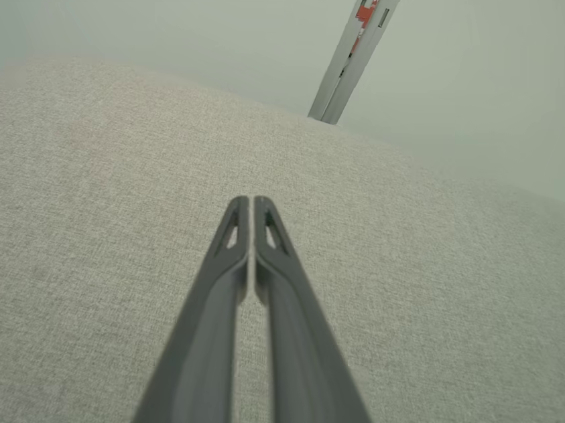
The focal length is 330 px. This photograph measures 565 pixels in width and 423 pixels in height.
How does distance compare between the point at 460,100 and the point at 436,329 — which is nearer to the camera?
the point at 436,329

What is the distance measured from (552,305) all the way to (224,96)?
1.294 feet

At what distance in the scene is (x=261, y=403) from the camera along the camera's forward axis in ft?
0.549

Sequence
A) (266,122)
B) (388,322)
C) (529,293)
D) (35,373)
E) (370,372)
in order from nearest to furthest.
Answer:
1. (35,373)
2. (370,372)
3. (388,322)
4. (529,293)
5. (266,122)

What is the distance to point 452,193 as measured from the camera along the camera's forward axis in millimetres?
399

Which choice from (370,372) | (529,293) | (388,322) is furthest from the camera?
(529,293)

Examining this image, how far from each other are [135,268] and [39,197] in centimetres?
8.6

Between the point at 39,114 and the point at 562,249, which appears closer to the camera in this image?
the point at 39,114

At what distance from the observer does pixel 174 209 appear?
22.9cm

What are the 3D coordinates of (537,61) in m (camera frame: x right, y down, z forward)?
(0.528, -0.313, 0.705)

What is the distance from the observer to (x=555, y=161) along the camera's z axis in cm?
87.2

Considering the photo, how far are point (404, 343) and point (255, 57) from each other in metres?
0.641

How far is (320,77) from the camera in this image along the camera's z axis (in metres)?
0.721

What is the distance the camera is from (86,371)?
146 mm

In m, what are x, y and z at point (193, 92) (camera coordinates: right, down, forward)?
(-0.110, -0.149, 0.391)

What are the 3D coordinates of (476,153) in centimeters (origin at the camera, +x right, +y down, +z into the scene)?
(47.4, -14.4, 85.1)

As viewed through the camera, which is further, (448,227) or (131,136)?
(448,227)

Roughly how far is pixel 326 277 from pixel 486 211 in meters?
0.256

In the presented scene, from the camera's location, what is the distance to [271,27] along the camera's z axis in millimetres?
649

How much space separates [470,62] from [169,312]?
0.785m

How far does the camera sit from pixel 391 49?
26.97 inches

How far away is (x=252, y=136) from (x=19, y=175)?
0.692 feet

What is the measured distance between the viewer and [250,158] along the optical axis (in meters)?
0.305
